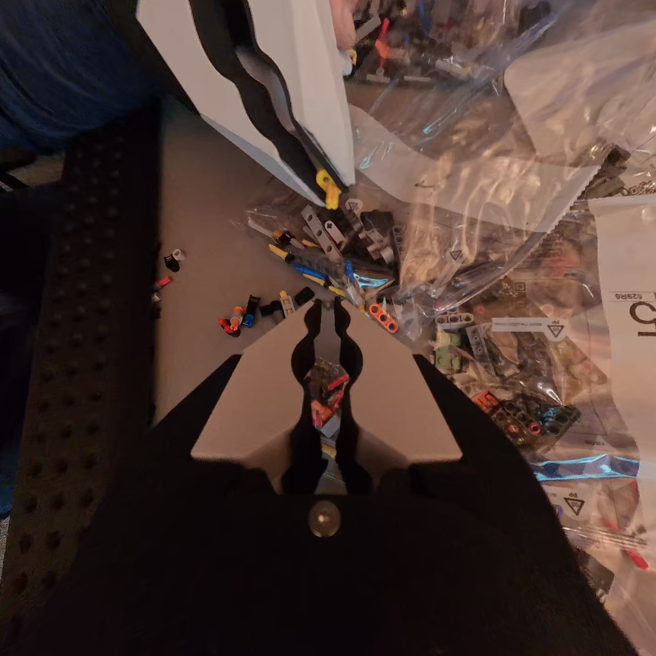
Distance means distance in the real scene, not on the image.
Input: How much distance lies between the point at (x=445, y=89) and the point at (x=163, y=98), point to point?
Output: In the real scene, the point at (x=445, y=89) and the point at (x=163, y=98) are separated by 299 millimetres, point to point.
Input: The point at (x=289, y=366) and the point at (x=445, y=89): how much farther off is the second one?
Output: The distance from the camera to the point at (x=445, y=89) exceeds that to the point at (x=289, y=366) by 160 millimetres.
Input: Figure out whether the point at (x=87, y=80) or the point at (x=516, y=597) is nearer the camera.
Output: Looking at the point at (x=516, y=597) and the point at (x=87, y=80), the camera sits closer to the point at (x=516, y=597).
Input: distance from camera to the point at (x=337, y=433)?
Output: As far as I can tell, the point at (x=337, y=433) is 182 millimetres from the camera.
